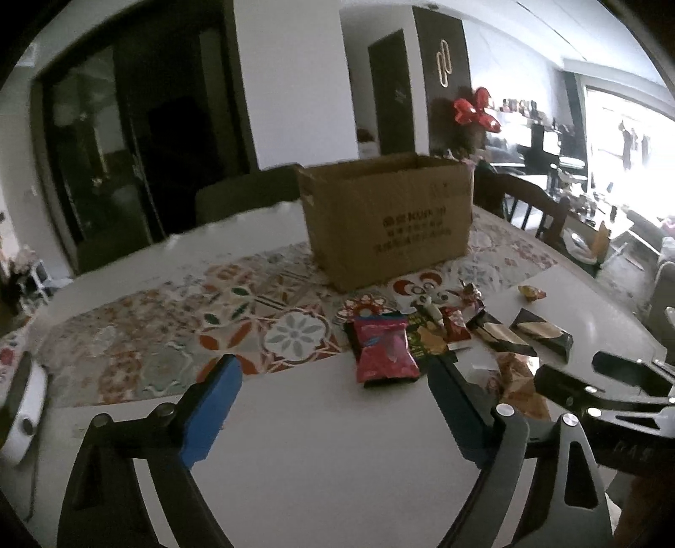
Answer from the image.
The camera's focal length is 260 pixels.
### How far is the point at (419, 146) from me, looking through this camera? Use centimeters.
~243.8 cm.

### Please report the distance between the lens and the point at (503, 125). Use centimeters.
~220.6 cm.

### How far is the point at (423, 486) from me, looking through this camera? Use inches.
~5.8 in.

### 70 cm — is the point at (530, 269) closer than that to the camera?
Yep.

